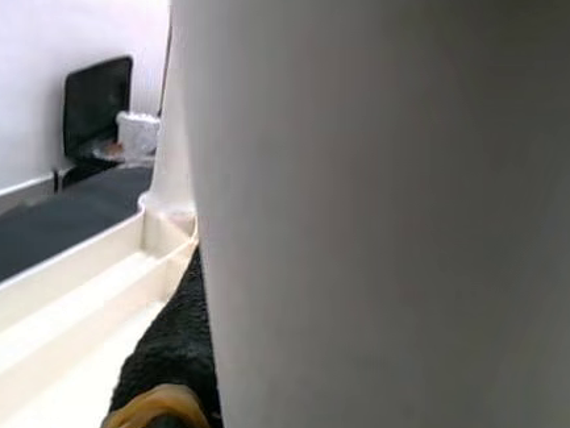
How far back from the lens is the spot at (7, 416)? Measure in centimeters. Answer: About 25.8 centimeters.
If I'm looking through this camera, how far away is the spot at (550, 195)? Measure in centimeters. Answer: 4.8 centimeters from the camera.
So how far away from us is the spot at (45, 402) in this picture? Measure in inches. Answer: It's 10.7 inches away.
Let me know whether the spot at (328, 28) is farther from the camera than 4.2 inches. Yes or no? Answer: no
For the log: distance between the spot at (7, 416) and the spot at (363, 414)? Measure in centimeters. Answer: Somewhere around 24.6 centimeters.
